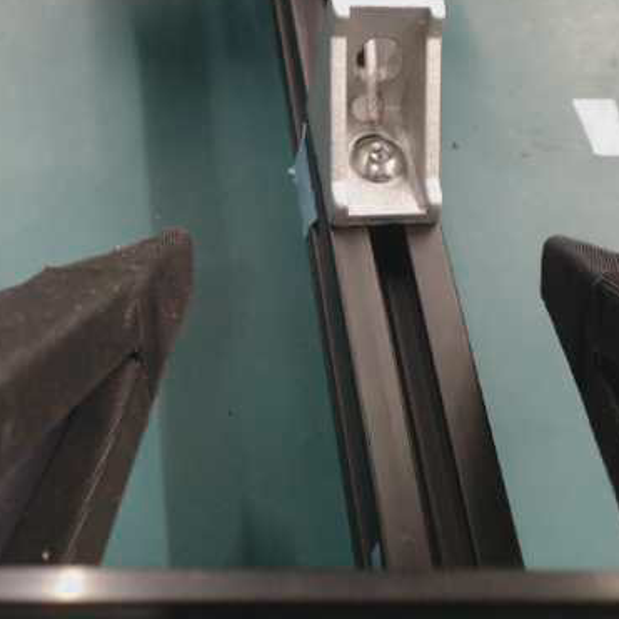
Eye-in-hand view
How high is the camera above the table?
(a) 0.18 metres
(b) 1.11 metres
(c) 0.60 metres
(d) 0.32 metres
a
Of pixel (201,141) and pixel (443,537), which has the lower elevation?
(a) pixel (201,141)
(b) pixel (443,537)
a
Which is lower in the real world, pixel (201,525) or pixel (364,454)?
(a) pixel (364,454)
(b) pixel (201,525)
b
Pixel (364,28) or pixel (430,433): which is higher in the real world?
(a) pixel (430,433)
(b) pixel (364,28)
b
